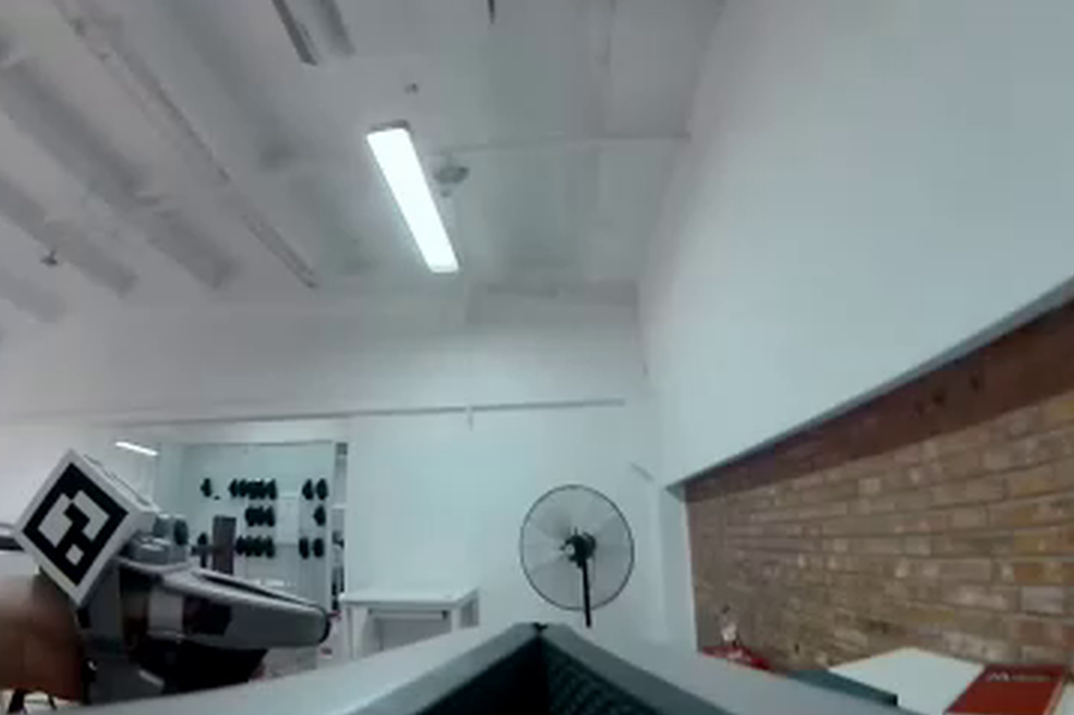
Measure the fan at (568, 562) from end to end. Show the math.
Real size ≈ 76.8 cm
Edges: (547, 600), (606, 496)
Size in pixels = sqrt((606 - 547)^2 + (600 - 496)^2) = 120 px
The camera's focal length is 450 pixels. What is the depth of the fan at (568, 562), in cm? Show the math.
Depth = focal length * real size / size in pixels = 450 * 76.8 / 120 = 288.0 cm
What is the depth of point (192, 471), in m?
3.960
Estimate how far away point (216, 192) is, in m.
2.600
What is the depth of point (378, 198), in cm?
284.8
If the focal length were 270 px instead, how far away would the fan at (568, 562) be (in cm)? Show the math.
Depth = focal length * real size / size in pixels = 270 * 76.8 / 120 = 172.8 cm
